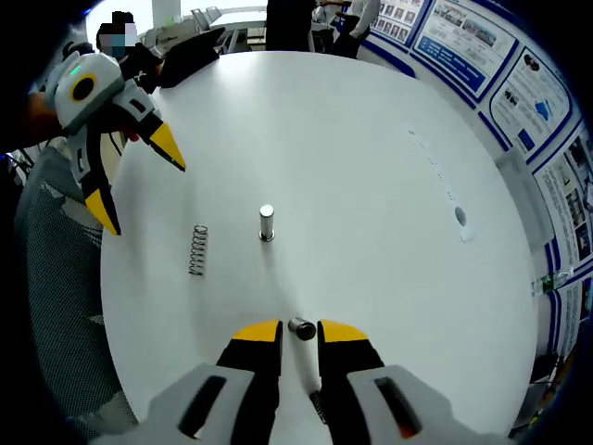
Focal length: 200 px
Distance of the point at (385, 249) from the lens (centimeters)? 22.7 cm
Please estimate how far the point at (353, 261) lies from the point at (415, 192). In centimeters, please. 17.2 cm
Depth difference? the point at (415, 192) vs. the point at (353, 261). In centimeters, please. 6.1 cm
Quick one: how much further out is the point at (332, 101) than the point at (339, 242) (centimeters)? 11.7 cm
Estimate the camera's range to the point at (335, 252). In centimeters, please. 21.6 cm
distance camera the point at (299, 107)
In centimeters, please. 31.1 cm
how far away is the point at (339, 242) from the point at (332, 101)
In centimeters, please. 30.2 cm
